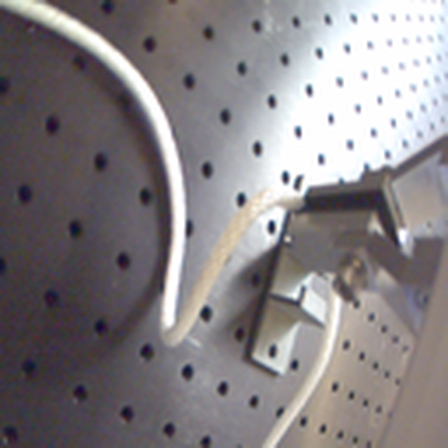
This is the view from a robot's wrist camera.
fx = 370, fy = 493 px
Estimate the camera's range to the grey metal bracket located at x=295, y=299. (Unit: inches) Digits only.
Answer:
7.4
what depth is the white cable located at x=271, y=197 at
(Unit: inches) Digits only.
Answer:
5.5
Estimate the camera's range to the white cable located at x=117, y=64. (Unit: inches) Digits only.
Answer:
5.8
